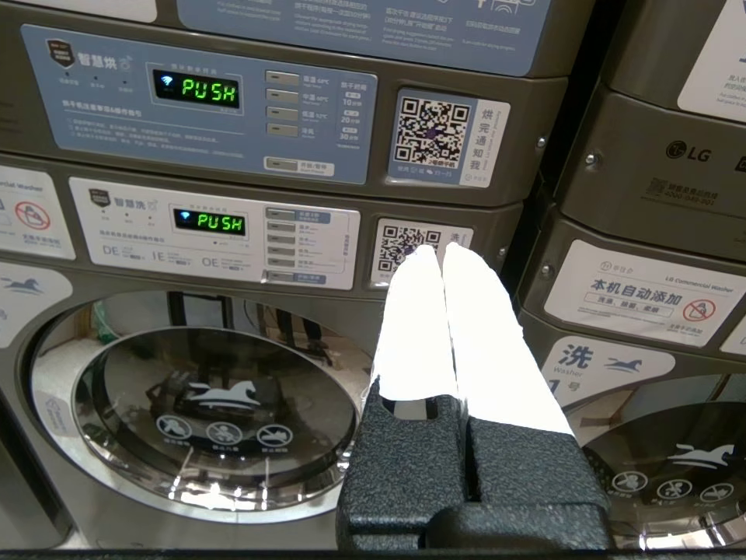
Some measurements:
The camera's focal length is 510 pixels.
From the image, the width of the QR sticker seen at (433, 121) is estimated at 62mm.
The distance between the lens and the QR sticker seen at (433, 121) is 450mm.
